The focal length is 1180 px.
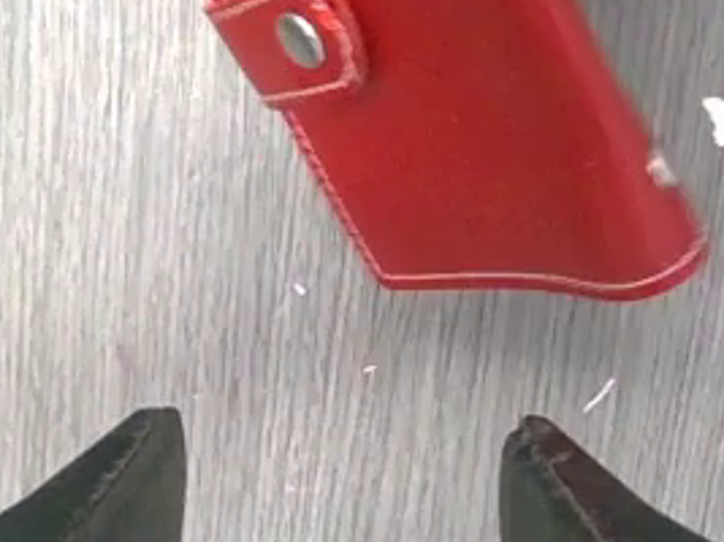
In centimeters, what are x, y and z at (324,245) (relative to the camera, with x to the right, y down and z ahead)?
(-0.8, -0.5, 25.6)

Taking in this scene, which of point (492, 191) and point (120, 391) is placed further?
point (120, 391)

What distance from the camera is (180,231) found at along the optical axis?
0.256 m

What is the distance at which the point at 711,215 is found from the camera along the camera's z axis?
0.251 metres

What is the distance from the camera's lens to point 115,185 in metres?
0.255

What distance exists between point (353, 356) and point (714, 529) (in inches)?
3.59

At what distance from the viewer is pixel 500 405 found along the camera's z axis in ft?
0.858

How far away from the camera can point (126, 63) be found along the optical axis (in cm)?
25.0

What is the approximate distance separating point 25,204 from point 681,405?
0.151m

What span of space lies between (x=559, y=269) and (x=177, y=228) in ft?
0.349

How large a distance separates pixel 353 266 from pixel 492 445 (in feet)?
0.168

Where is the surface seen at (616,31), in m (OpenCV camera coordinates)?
(0.053, -0.050, 0.244)

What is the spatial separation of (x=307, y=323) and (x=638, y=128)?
0.376 feet

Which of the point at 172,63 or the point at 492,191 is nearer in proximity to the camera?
the point at 492,191

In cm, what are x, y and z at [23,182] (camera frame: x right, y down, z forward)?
(-7.4, -1.9, 25.6)

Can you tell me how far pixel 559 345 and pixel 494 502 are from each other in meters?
0.039

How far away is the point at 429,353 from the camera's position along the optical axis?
260 millimetres

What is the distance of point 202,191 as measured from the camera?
0.255 metres

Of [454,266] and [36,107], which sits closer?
[454,266]

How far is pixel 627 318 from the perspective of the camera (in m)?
0.256

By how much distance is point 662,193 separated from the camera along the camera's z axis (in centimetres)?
16.3
